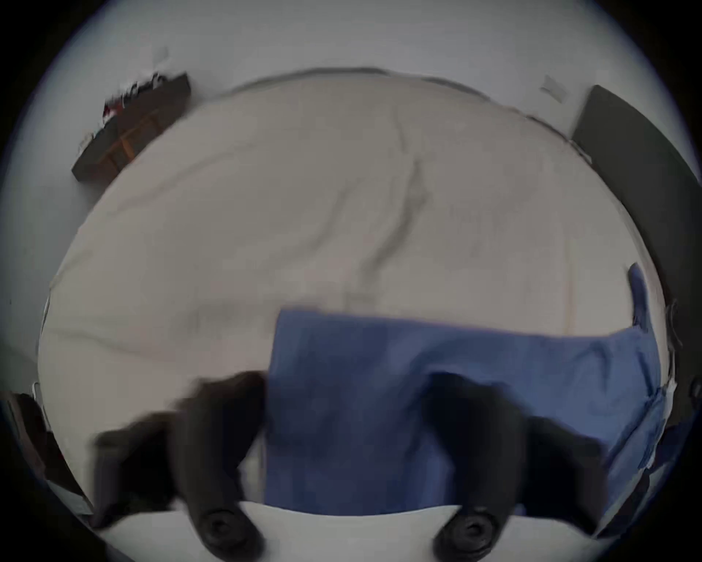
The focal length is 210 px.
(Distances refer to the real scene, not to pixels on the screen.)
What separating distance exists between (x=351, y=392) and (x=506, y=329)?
108mm

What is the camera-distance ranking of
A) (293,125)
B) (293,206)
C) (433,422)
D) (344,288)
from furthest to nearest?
(293,125) > (293,206) > (344,288) > (433,422)

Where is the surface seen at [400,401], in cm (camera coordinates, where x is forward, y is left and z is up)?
(9.7, -2.6, -6.3)

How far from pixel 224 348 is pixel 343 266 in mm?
90

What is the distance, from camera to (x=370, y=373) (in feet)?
0.336

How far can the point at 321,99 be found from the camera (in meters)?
0.304

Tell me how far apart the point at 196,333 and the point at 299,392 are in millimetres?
79

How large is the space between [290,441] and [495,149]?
0.427 m

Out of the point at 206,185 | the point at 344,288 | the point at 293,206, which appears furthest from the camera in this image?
the point at 206,185

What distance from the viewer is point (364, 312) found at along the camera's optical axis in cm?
11.8

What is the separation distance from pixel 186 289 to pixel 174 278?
0.065 ft

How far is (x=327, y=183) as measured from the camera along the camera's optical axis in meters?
0.166

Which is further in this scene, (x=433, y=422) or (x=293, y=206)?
(x=293, y=206)

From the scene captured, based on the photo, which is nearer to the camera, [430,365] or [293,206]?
[430,365]

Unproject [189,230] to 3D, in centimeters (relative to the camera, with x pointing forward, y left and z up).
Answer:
(14.6, 14.5, 4.6)

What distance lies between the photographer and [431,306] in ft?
0.393

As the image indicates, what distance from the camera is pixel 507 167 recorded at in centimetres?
21.1

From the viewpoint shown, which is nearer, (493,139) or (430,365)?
(430,365)

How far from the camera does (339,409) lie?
9.5 centimetres

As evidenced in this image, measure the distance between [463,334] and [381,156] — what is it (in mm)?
183

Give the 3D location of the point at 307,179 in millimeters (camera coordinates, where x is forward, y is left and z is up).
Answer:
(169, 39, 91)

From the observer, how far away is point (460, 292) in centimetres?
12.4

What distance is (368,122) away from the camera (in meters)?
0.238
